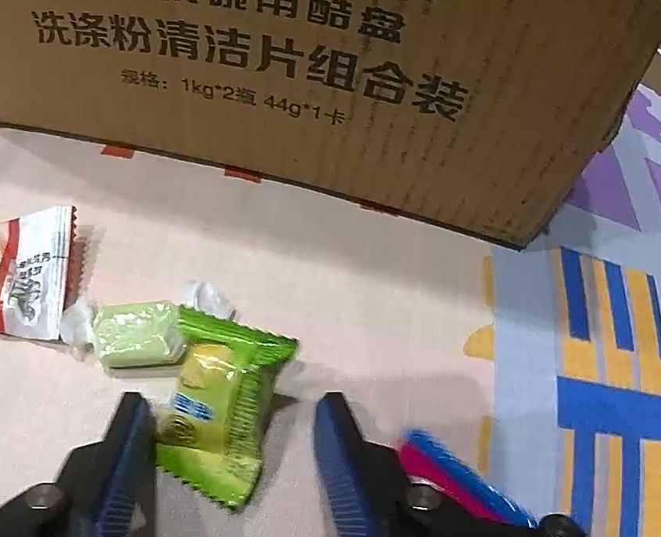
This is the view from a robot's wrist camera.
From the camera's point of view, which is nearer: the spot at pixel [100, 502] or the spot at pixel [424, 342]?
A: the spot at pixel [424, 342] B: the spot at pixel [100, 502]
B
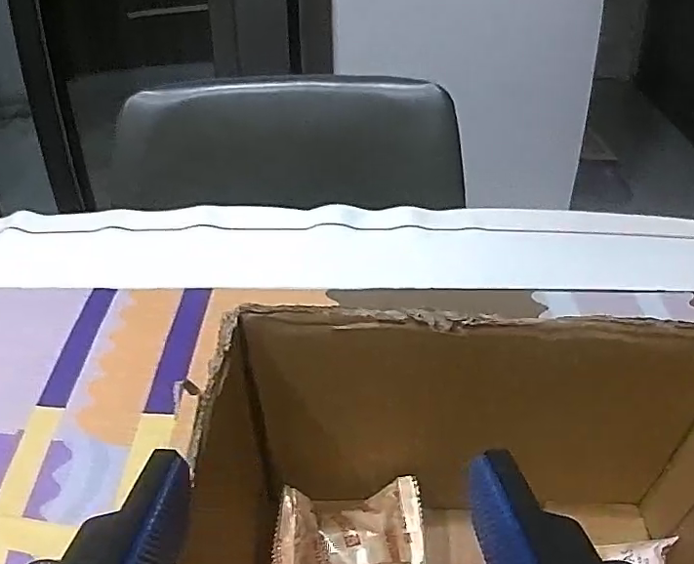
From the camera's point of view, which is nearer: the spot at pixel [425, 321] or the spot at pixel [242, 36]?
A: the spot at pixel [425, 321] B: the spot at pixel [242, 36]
A
